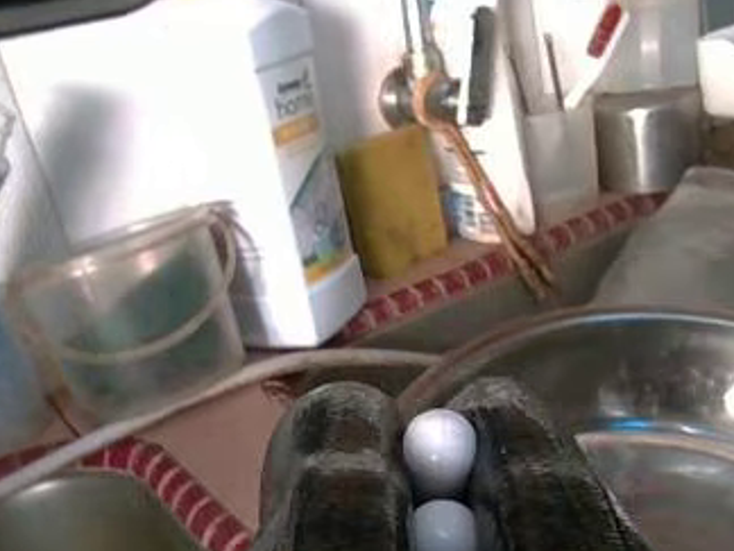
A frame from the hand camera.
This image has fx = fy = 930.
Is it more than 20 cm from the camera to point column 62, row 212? yep
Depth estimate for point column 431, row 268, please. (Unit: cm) 64.0
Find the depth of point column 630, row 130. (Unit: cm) 70.2
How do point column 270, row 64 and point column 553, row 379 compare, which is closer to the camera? point column 553, row 379
